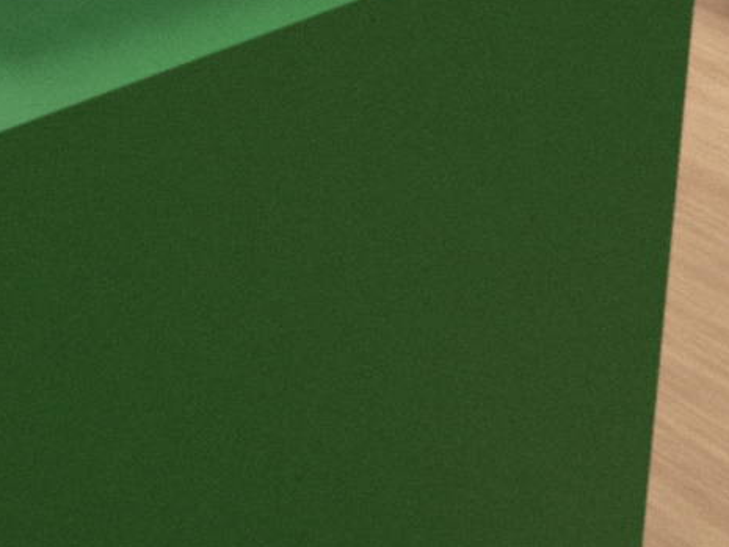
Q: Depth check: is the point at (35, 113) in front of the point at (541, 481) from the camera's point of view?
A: yes
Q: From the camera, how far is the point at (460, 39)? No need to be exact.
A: The distance from the camera to the point at (460, 39) is 536 mm.
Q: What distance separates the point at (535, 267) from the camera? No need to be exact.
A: The z-distance from the camera to the point at (535, 267) is 600 mm.
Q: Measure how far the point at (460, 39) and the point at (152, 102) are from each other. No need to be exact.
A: Going straight from the point at (460, 39) to the point at (152, 102) covers 89 mm.
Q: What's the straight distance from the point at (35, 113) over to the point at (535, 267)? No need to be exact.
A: Going straight from the point at (35, 113) to the point at (535, 267) covers 179 mm.
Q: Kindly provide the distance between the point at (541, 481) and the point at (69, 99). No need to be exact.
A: The distance of the point at (541, 481) from the point at (69, 99) is about 237 mm.
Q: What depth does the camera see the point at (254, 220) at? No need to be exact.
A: The point at (254, 220) has a depth from the camera of 525 mm.
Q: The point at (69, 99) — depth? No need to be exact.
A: The z-distance from the camera to the point at (69, 99) is 476 mm.
